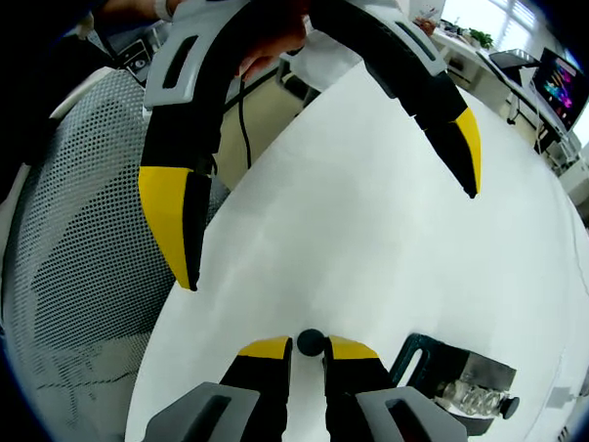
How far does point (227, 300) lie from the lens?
0.444 ft

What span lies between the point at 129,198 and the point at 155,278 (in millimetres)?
76

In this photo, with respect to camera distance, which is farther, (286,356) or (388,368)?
(388,368)

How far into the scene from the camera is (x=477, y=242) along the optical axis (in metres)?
0.139

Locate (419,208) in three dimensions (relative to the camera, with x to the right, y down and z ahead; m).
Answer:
(0.107, -0.012, 0.156)

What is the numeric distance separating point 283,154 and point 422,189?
13.3 cm

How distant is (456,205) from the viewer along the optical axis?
0.155 metres

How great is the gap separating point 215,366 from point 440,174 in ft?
0.865

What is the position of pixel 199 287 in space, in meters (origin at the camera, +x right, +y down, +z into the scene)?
(-0.073, 0.049, 0.140)

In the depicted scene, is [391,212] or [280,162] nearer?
[391,212]

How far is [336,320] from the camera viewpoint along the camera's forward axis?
4.95 inches

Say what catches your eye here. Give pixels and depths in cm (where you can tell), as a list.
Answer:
- glass vial (475,397)
- small black rubber stopper (309,343): 10.9 cm

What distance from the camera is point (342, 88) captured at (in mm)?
233

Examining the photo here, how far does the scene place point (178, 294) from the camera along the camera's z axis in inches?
5.45

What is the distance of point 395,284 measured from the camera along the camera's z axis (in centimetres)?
13.3

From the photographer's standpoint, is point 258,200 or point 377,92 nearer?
point 258,200

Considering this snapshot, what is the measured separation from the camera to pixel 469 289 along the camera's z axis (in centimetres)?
12.3

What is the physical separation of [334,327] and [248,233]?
9.3 cm
